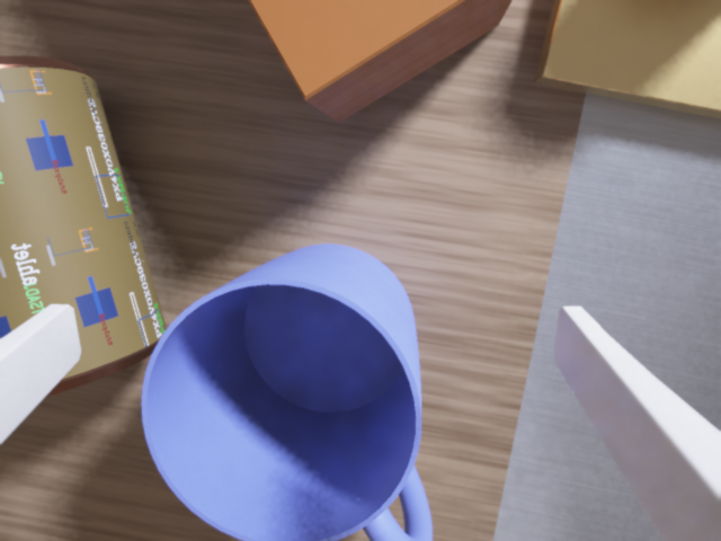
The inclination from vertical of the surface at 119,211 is 0°.
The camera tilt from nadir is 11°.
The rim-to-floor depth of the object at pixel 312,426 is 88mm.
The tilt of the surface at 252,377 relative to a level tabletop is 87°.
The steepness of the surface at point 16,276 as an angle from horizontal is 22°.
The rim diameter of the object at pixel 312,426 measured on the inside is 75mm.
